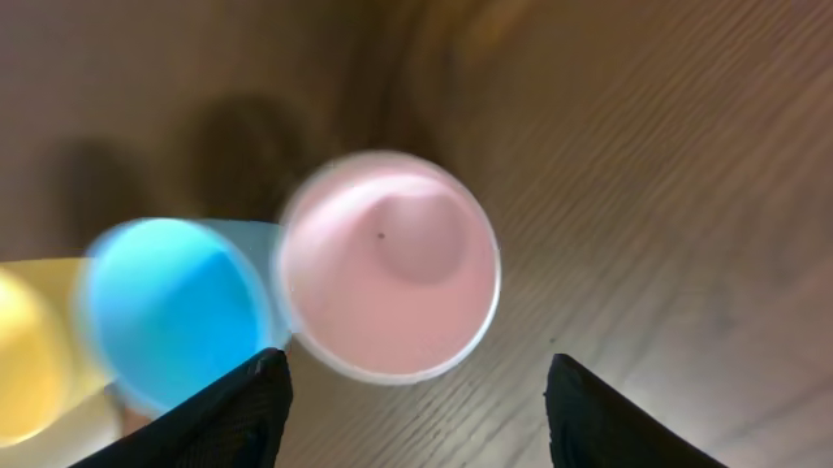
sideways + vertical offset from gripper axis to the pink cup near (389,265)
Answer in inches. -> left by 0.5 in; down by 1.2 in
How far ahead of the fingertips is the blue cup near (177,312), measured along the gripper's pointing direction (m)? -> 0.072 m
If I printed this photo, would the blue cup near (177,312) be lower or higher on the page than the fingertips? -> higher
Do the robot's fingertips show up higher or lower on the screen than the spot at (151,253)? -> lower
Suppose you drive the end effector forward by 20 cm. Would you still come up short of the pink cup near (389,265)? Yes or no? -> no
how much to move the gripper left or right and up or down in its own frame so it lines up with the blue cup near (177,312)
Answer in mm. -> left by 98 mm; down by 32 mm
